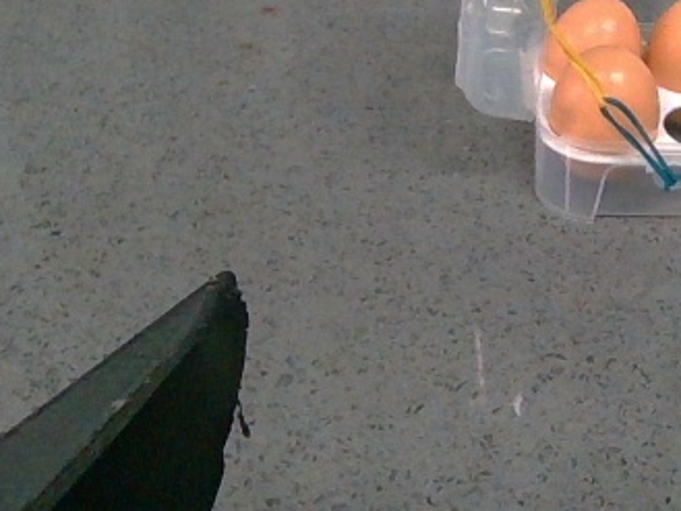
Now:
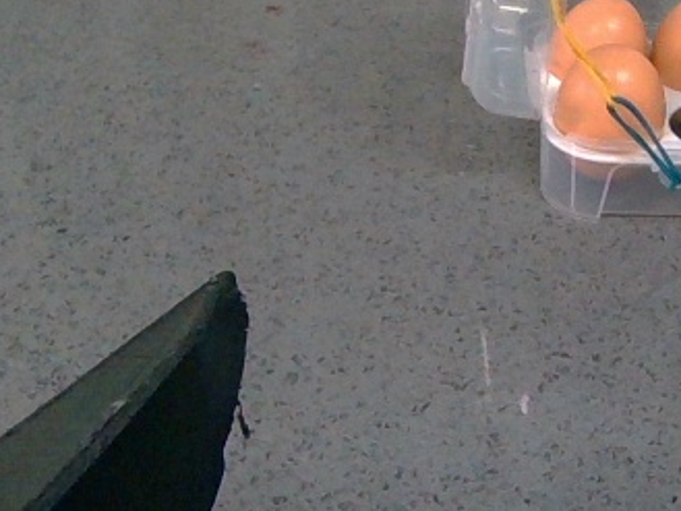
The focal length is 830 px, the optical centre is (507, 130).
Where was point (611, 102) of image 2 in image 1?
[604, 103]
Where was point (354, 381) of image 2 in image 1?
[348, 383]
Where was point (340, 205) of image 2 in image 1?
[335, 207]
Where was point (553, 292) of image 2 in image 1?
[547, 293]
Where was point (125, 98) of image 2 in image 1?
[120, 100]
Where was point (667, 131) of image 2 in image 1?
[661, 132]
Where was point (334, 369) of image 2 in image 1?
[328, 371]
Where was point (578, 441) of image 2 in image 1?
[572, 442]
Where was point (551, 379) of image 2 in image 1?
[545, 380]
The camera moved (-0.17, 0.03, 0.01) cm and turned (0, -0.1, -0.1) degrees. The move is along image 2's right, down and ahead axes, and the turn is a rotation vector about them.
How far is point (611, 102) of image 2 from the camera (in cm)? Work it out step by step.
Same point in image 1: (604, 103)
Lens distortion: small
Without the rotation = (604, 103) rotated by (0, 0.1, 0.1) degrees = (606, 103)
Shift in x = 606 - 611 = -5 px, too small to triangulate
Depth by eye ≈ 29.9 cm
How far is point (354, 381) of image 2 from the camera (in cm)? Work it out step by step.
Same point in image 1: (348, 383)
Lens distortion: small
Without the rotation = (348, 383) rotated by (0, 0.1, 0.1) degrees = (349, 383)
Shift in x = 349 - 354 = -5 px, too small to triangulate
Depth by eye ≈ 25.1 cm
